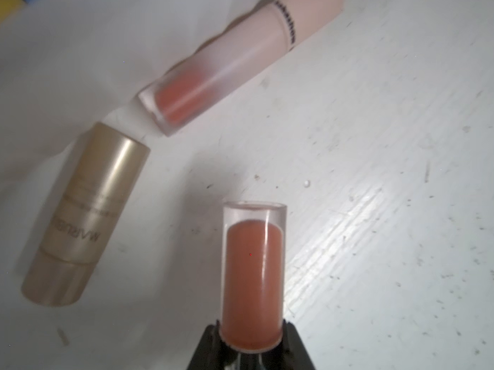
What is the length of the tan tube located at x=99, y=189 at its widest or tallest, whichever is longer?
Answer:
6.4 centimeters
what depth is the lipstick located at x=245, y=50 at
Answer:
9.6 centimeters
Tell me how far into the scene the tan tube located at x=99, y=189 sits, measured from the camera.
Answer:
8.8 centimeters
